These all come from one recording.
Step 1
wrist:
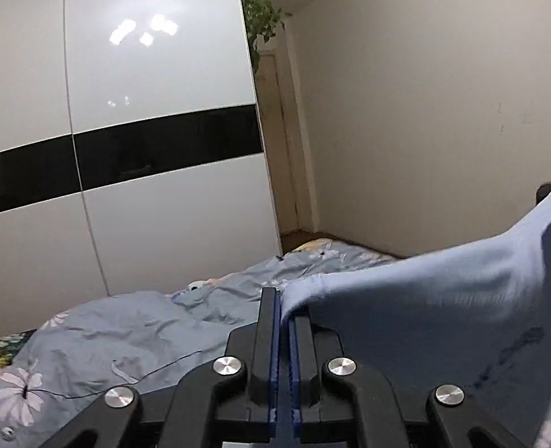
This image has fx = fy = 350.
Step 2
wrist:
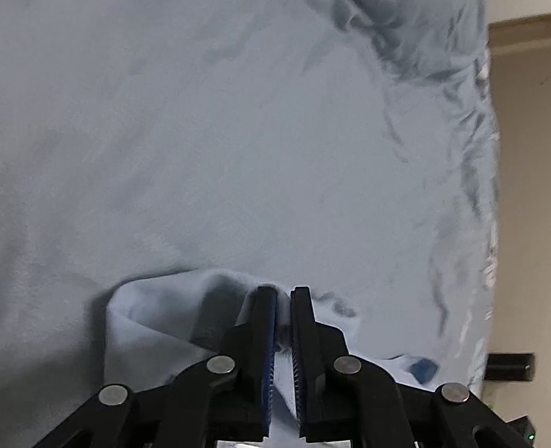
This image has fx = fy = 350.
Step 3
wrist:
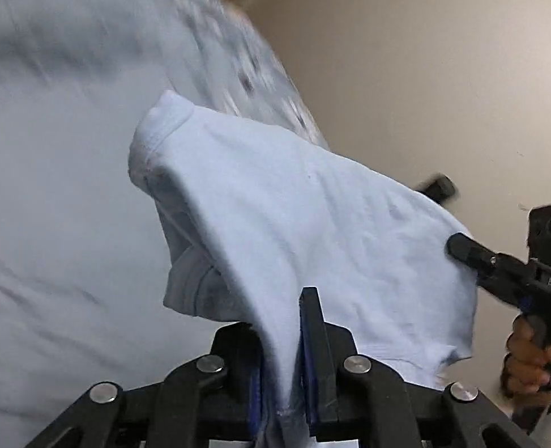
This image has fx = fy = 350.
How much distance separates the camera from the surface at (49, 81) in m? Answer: 0.45 m.
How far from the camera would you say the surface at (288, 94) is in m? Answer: 1.13 m.
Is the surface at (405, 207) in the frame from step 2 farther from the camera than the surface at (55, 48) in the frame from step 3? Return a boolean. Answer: False
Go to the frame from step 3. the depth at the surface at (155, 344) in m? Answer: 0.39 m.
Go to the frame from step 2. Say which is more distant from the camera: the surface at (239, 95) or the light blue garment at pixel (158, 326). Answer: The surface at (239, 95).
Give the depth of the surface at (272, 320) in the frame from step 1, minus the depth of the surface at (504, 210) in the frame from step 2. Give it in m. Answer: -1.72 m.
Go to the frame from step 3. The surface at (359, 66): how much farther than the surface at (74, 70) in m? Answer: 1.64 m.
